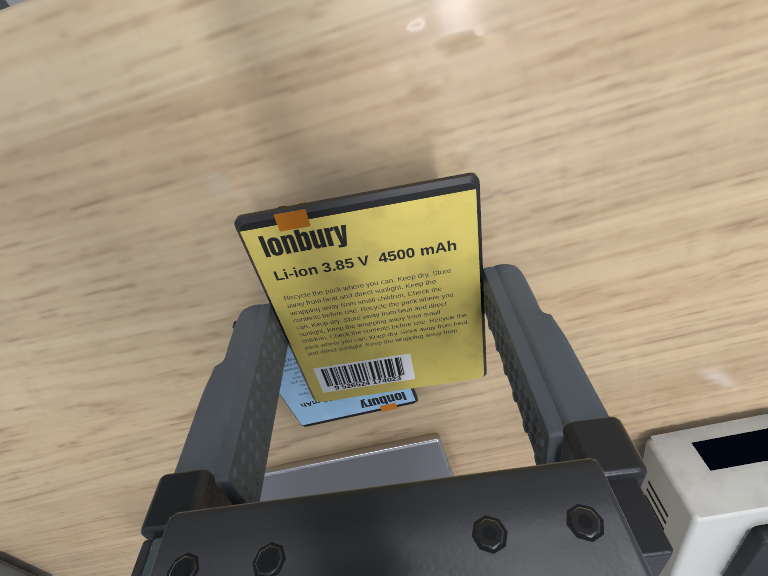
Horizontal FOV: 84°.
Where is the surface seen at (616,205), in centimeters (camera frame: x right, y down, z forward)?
(8.3, -3.0, 15.3)

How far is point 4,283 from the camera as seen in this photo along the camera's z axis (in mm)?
160

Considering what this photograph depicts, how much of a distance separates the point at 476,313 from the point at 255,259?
6.6 centimetres

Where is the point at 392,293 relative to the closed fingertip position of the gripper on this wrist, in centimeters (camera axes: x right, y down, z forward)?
(0.4, -0.4, -0.8)

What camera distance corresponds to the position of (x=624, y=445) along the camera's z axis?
74 millimetres

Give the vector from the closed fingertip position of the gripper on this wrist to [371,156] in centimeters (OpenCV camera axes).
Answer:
(-0.3, -4.8, 0.7)

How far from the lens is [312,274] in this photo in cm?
11.7

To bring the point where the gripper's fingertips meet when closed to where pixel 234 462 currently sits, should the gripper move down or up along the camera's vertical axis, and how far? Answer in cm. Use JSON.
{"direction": "down", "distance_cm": 3.1}

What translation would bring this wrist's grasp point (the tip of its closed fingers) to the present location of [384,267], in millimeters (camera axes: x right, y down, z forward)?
(1, -11, -14)

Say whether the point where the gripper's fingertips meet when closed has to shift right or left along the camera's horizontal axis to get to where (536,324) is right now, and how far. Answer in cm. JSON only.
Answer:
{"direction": "right", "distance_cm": 3.7}

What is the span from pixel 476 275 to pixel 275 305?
0.058 metres

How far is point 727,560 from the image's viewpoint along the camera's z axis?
24.0 centimetres

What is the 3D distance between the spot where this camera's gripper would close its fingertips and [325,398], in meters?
0.044

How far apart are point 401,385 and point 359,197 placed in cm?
7.2

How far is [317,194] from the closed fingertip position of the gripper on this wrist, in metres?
0.045

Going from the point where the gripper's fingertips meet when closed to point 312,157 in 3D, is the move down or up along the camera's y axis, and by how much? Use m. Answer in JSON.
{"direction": "up", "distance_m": 0.047}

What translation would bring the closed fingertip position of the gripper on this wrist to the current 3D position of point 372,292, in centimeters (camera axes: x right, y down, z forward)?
(-0.2, -0.4, -0.9)

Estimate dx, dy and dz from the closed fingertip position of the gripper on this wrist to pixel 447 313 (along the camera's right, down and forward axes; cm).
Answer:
(2.0, 0.2, -0.2)

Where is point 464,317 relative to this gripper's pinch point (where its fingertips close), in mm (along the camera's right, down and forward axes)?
(26, 4, -1)

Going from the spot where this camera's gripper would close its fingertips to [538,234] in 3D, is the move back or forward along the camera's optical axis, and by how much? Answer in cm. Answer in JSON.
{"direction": "forward", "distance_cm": 2.8}
